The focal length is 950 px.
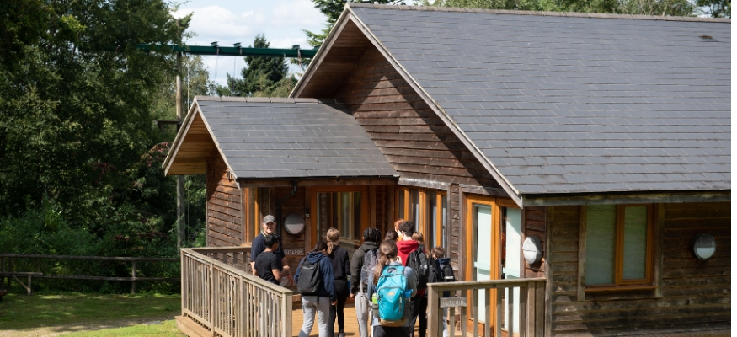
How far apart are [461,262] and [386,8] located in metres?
4.69

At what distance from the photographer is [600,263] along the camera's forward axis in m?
11.7

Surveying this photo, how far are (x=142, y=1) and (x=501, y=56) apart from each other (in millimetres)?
20838

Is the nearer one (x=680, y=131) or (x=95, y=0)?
(x=680, y=131)

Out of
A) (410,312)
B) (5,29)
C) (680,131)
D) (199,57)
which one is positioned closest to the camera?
(410,312)

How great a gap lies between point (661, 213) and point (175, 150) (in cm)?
975

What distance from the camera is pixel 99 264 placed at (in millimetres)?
24281

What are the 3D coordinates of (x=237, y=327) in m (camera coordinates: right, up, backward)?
(-1.68, -2.03, -12.10)

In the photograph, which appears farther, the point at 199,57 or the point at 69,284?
the point at 199,57

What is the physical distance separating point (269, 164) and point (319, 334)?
3.79 m

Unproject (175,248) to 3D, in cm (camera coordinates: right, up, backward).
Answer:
(-582, -240, -2861)

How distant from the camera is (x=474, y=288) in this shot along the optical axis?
1052 centimetres

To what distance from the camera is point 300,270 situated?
1094 centimetres

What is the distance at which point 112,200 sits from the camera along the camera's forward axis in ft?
121

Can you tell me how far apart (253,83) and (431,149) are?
159 ft

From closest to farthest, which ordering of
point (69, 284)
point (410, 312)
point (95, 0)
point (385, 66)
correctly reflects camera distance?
1. point (410, 312)
2. point (385, 66)
3. point (69, 284)
4. point (95, 0)

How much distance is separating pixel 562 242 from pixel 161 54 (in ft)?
79.4

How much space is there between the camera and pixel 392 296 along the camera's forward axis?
974 centimetres

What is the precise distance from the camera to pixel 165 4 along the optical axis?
34438 mm

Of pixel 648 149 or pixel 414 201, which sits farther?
pixel 414 201

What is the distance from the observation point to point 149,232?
95.3 ft

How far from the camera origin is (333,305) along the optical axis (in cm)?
1129

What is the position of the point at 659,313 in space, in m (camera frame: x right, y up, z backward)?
(3.64, -1.82, -11.88)
